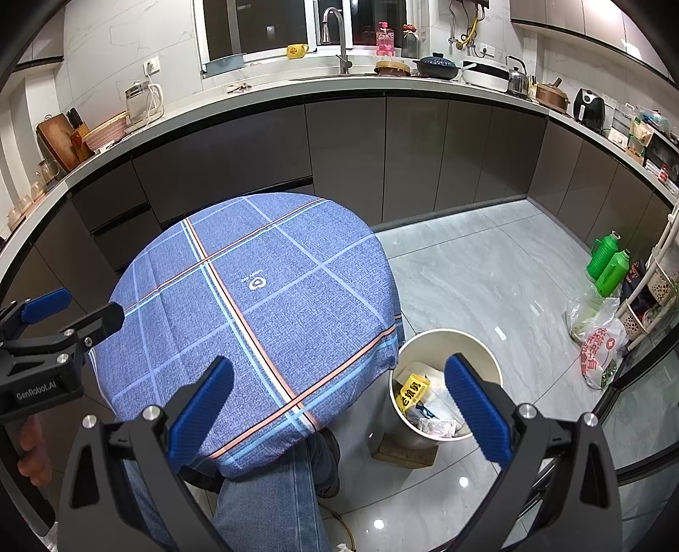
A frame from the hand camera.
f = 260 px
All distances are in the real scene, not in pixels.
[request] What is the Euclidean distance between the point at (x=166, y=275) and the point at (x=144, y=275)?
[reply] 7 centimeters
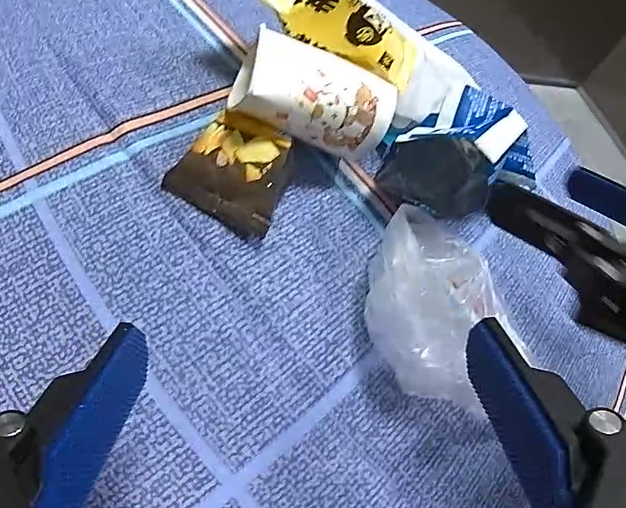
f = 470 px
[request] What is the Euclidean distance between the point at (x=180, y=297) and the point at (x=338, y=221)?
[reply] 10 centimeters
